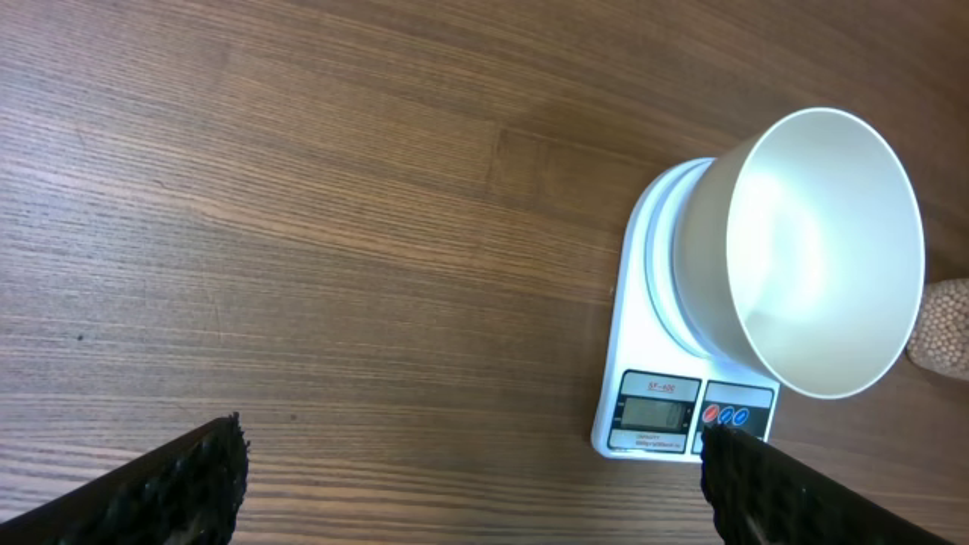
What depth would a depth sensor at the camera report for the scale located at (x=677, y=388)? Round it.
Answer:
13 in from the camera.
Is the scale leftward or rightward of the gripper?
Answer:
Right, no doubt.
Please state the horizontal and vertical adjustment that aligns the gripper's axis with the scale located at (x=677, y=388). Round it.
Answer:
Move the gripper 5 in to the right and 6 in down.
